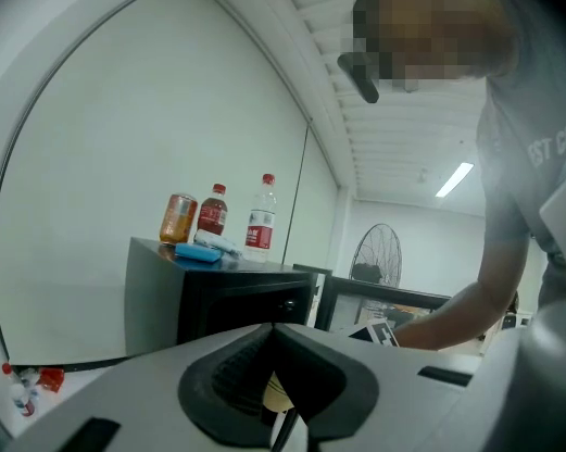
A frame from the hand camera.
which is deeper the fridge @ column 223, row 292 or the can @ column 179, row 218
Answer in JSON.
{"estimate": "can"}
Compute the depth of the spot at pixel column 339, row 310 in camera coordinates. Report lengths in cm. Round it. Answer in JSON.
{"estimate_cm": 40}
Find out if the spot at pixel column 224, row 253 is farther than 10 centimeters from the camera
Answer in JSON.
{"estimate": true}
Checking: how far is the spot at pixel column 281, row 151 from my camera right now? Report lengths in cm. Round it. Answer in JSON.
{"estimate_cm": 135}
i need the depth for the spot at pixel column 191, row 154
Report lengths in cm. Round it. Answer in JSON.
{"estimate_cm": 70}
